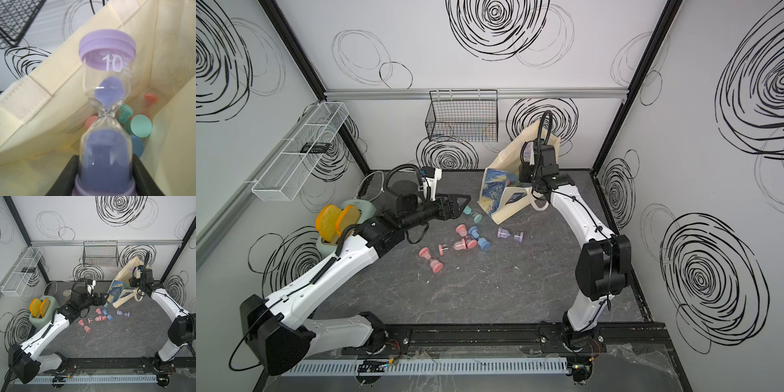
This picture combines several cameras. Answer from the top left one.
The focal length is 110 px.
Between pixel (4,62) and pixel (131,186), the nearer to the camera turns out to be pixel (131,186).
Between pixel (134,170) and pixel (54,24), the nearer to the camera turns out to be pixel (134,170).
Between pixel (123,46) and pixel (177,19), the nearer to the camera turns out to be pixel (123,46).
The z-distance from the camera to pixel (52,34) is 33.9 cm.
Taking depth into account, pixel (52,34) and pixel (177,19) are 32.3 cm apart.
From pixel (123,46) to pixel (54,24) it is 31.9 cm.
